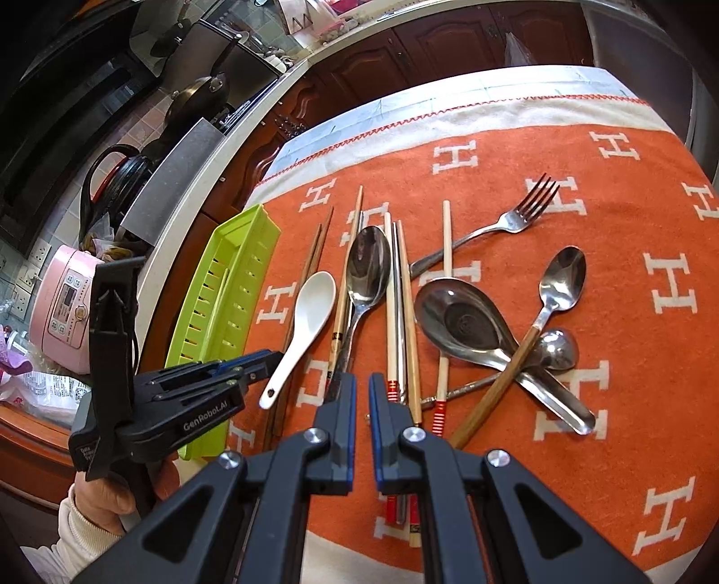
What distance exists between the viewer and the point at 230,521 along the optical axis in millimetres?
48

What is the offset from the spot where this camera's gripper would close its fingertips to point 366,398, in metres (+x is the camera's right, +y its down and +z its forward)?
(0.003, 0.024, 0.052)

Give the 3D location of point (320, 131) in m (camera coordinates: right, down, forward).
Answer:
(-0.077, -0.338, 0.439)

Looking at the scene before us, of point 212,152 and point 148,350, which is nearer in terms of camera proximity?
point 148,350

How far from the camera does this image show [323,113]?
0.804 m

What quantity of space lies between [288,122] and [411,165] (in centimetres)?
63.4

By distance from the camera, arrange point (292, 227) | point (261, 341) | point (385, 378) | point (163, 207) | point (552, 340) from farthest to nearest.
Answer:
point (163, 207) → point (292, 227) → point (261, 341) → point (385, 378) → point (552, 340)

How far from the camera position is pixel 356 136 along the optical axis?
33.9cm

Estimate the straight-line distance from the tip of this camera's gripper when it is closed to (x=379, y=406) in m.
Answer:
0.034

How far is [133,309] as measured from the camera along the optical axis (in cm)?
10.5

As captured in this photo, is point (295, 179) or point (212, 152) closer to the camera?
point (295, 179)

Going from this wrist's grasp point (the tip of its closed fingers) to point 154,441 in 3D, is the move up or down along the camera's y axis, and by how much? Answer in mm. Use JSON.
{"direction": "down", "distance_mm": 28}

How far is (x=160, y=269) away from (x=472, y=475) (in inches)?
19.47

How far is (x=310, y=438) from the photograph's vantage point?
77 mm

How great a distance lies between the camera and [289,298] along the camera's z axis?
0.266 metres

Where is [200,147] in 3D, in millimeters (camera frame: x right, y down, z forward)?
(-370, -375, 471)

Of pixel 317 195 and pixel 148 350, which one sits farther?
pixel 148 350

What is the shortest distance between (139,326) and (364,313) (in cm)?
38.0

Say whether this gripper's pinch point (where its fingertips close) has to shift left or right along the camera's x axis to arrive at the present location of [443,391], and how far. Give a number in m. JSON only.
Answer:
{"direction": "right", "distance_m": 0.046}

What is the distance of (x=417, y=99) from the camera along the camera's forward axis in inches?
12.61

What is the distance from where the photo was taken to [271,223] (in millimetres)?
313

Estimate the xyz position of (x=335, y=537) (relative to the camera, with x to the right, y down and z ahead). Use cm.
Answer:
(-1.8, 16.0, 14.3)

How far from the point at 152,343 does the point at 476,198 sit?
0.500 meters

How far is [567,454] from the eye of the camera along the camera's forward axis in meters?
0.100

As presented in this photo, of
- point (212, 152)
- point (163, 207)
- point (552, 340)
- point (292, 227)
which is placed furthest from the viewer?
point (212, 152)

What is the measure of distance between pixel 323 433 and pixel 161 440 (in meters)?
0.093

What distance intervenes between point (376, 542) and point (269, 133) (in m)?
0.828
